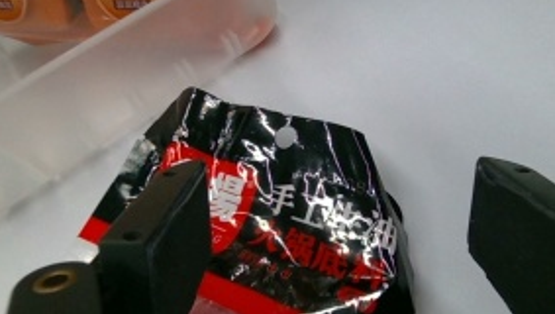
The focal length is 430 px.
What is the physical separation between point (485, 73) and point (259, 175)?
0.102 meters

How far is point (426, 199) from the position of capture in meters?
0.145

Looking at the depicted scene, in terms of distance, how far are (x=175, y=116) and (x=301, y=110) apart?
0.173 feet

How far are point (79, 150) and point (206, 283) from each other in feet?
0.318

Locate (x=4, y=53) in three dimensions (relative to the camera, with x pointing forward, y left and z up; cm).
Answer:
(26.4, 16.3, 6.2)

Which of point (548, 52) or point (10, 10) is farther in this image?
point (10, 10)

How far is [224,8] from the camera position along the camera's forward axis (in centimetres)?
18.1

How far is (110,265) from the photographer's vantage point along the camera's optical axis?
0.066m

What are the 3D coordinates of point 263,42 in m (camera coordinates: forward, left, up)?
(0.215, 0.007, 0.058)

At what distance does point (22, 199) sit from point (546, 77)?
22.3 cm

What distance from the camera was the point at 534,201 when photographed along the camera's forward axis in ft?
0.238

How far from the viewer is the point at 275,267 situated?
127 millimetres

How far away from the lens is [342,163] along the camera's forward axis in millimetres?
133

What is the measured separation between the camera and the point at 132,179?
0.160m

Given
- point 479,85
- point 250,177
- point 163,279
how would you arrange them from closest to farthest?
1. point 163,279
2. point 250,177
3. point 479,85

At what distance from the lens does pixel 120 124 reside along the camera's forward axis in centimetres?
19.3

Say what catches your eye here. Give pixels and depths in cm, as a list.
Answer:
- packet [281,238]: 13.2 cm
- white table [518,50]: 17.1 cm

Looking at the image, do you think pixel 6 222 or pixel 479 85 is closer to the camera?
pixel 479 85
